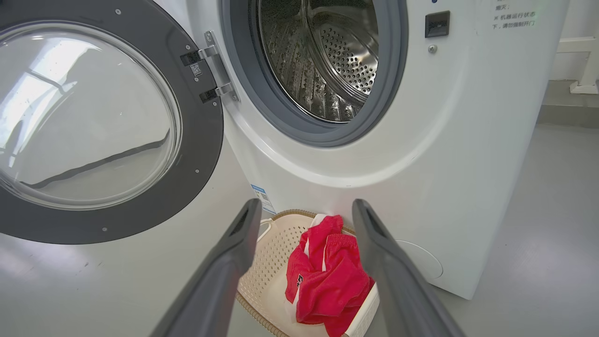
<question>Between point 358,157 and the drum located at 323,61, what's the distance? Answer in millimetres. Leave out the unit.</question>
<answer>392</answer>
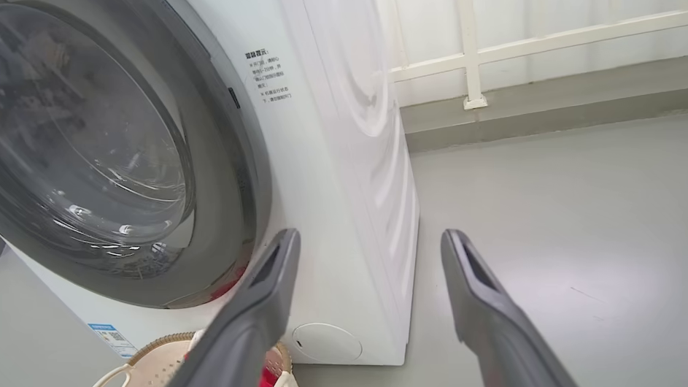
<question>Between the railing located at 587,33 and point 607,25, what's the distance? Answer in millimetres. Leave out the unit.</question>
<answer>61</answer>
